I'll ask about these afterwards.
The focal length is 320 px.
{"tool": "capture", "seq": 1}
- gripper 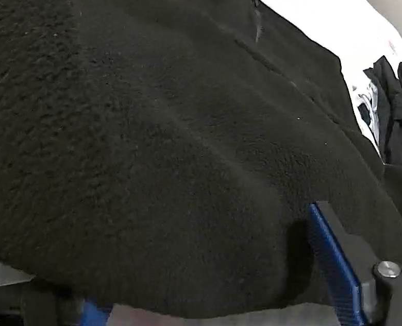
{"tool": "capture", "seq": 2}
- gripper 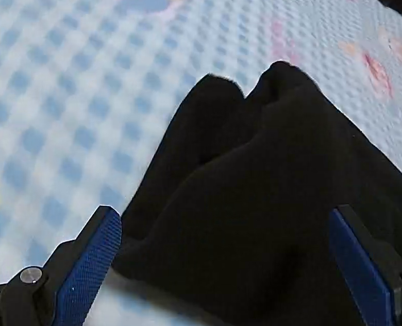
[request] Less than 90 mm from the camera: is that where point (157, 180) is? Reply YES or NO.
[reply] NO
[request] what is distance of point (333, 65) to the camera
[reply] ~486 mm
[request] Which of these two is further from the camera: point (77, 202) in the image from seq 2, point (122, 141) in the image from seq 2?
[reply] point (122, 141) in the image from seq 2
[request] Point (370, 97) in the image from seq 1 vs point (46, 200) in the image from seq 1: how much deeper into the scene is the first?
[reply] ~484 mm
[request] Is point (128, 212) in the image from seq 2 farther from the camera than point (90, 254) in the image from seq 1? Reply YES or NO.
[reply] YES
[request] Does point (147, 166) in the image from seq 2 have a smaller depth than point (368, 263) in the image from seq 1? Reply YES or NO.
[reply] NO
